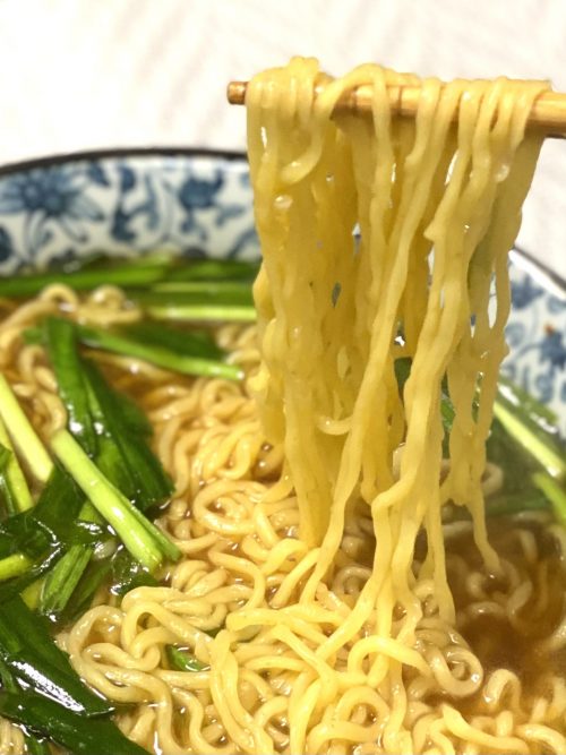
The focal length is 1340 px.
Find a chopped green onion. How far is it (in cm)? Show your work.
Pixel: (155, 354)
Opposite edges: (77, 332), (240, 377)
Span in pixels = sqrt((240 - 77)^2 + (377 - 332)^2) = 169 px
Physical span ≈ 4.5 cm
Distance = focal length * physical span / span in pixels = 1340 * 4.5 / 169 = 35.7 cm
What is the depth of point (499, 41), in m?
0.470
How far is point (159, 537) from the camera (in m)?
0.315
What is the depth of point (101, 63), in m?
0.445
